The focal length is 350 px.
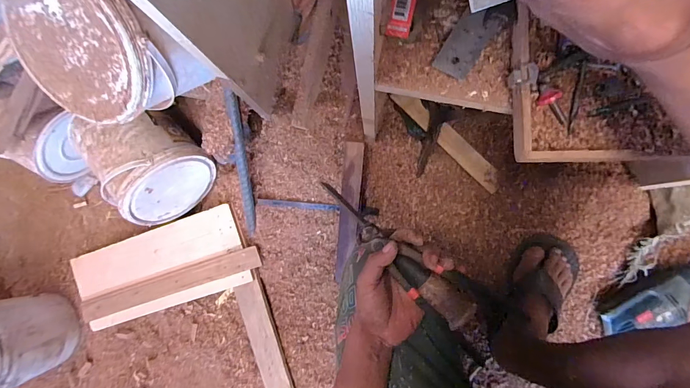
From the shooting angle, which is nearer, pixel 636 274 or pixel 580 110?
pixel 580 110

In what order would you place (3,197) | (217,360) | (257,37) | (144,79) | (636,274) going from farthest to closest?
(3,197), (217,360), (636,274), (257,37), (144,79)

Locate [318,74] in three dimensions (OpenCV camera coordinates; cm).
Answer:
(-4.7, -21.4, 62.7)

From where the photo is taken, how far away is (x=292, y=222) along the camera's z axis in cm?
69.9

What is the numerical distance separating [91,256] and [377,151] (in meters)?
0.680

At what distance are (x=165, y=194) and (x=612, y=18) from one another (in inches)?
26.98

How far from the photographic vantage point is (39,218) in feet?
2.847

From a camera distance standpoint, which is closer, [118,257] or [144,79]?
[144,79]

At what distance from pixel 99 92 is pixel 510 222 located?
0.651 metres

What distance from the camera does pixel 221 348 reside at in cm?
75.4

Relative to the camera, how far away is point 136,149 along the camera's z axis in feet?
1.985

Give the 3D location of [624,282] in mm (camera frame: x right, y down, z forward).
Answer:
(513, 163, 646)

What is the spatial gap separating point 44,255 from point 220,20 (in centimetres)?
79.1

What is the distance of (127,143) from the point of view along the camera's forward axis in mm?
607

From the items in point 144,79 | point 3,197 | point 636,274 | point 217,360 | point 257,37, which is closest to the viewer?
point 144,79

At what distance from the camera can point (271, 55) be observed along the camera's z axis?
23.11 inches

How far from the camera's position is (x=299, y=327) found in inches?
28.88

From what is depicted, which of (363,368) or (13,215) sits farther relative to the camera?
(13,215)

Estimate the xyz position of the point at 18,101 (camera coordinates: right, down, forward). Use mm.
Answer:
(-551, -156, 593)

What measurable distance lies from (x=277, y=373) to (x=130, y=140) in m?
0.530

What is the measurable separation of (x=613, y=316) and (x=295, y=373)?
615 mm

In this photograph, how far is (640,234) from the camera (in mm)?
586

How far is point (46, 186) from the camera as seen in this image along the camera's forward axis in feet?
2.767
